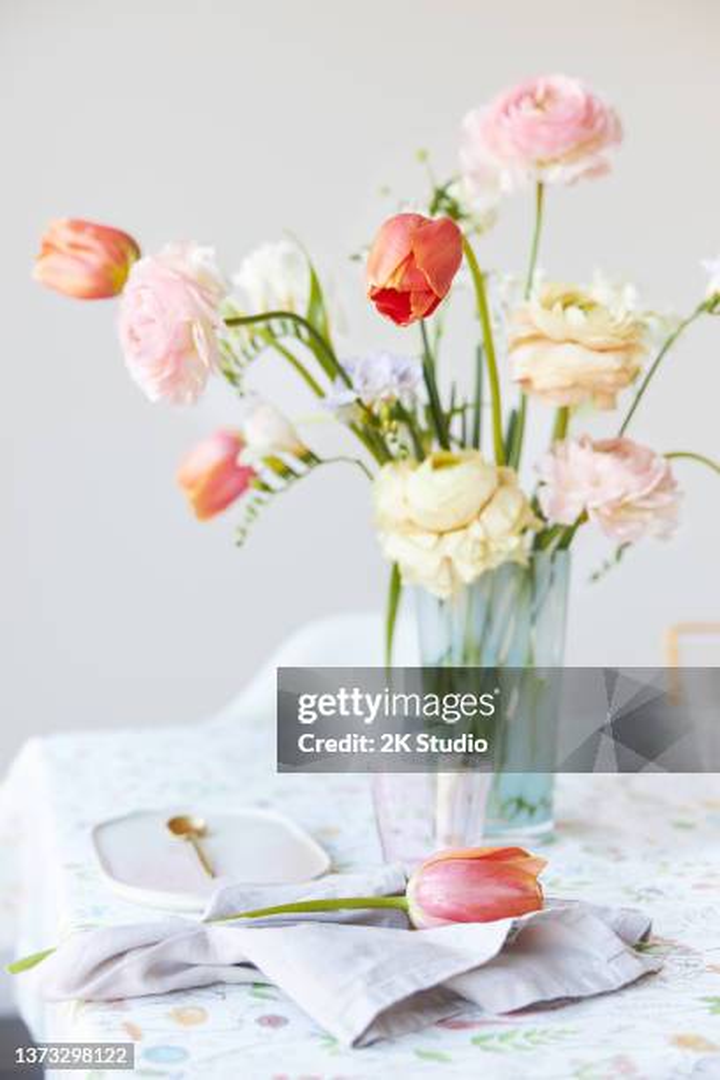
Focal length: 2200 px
1. What's the minimum gripper opening that fits around the cream ranunculus at x=450, y=519?
about 8.3 centimetres
2. How far does the white plate lie from the point of view of this shot?
about 120.4 centimetres
3. The white plate: how long?
about 12.1 centimetres
